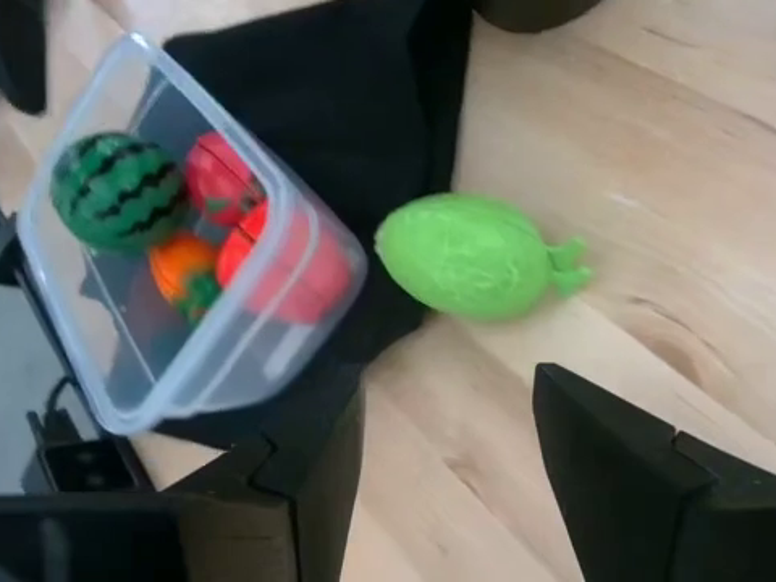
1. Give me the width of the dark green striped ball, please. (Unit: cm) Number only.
5.9
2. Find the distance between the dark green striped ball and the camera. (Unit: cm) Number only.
23.8
